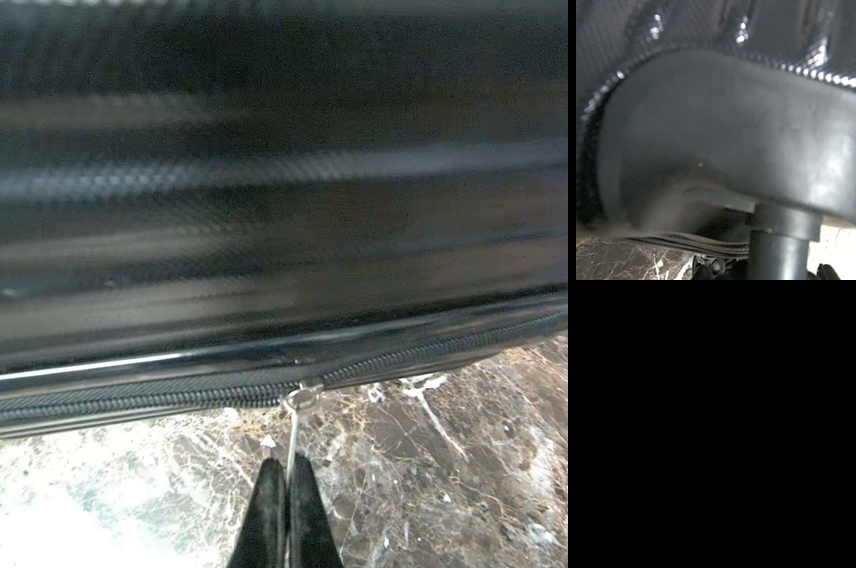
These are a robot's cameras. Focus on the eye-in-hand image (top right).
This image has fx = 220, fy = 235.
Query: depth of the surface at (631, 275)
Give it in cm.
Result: 25.0
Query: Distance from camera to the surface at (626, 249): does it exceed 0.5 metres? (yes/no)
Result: No.
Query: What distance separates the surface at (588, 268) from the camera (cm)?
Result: 25.9
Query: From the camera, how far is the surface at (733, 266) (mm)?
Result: 69
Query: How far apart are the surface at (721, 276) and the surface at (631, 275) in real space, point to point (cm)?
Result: 22.4
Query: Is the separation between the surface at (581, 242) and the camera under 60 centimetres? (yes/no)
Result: Yes.
